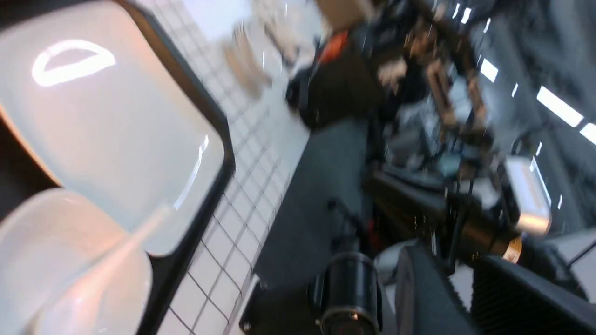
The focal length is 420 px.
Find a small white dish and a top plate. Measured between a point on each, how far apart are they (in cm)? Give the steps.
Small white dish: pixel (58, 231), depth ≈ 33.5 cm
Top plate: pixel (106, 122), depth ≈ 42.8 cm
Difference in the image plane ≈ 9.8 cm
Depth difference = 42.8 - 33.5 = 9.3 cm
Total distance = sqrt(difference in the image plane^2 + depth difference^2) = sqrt(9.8^2 + 9.3^2) = 13.5 cm
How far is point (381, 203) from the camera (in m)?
0.416
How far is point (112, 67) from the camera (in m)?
0.467
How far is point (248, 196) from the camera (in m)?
0.635
